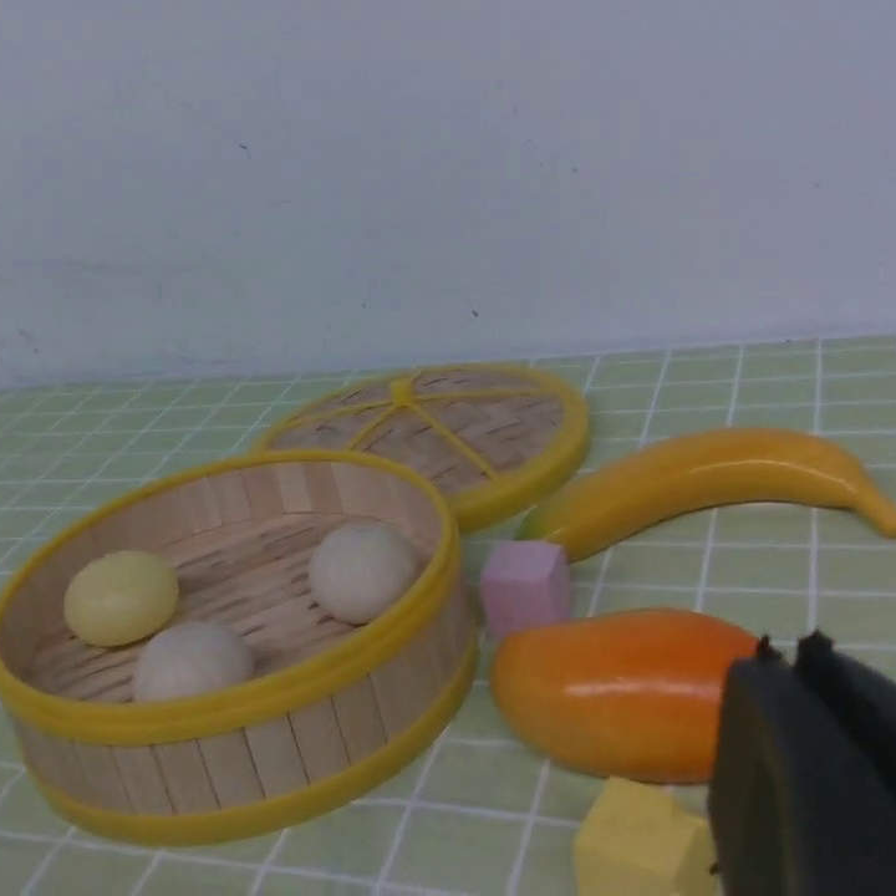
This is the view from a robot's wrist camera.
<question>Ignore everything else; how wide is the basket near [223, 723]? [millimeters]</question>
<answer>I'd estimate 204 mm.</answer>
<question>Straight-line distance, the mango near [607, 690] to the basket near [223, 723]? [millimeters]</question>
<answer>Just about 148 mm.</answer>
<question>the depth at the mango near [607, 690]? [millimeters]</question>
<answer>426 mm from the camera.</answer>
